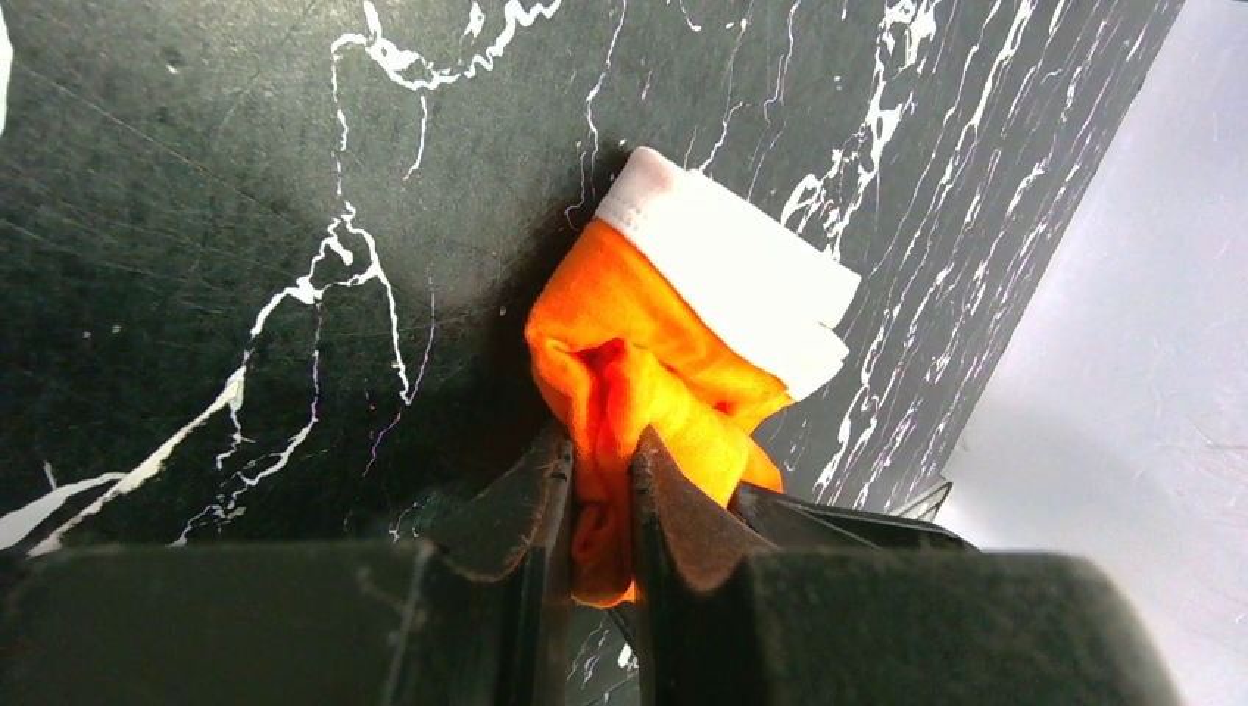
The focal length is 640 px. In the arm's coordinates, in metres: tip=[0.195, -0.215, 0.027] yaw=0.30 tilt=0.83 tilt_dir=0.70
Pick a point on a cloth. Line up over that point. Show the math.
Cloth: pixel (690, 308)
Spot straight below the gripper: (556, 405)
Error right in the picture ~ 0.020 m
Error up in the picture ~ 0.030 m
Picture right, in the arm's axes = (cos(yaw), sin(yaw)) = (cos(0.30), sin(0.30)) = (0.955, 0.296)
Picture up, in the arm's axes = (-sin(yaw), cos(yaw)) = (-0.296, 0.955)
Move = error right * picture right + error up * picture up = 0.020 * (0.955, 0.296) + 0.030 * (-0.296, 0.955) = (0.010, 0.035) m
Goal = tip + move = (0.195, -0.215) + (0.010, 0.035) = (0.205, -0.180) m
Length of the move = sqrt(0.010**2 + 0.035**2) = 0.036 m
Already lined up (within 0.02 m)? 0.036 >= 0.02, so no
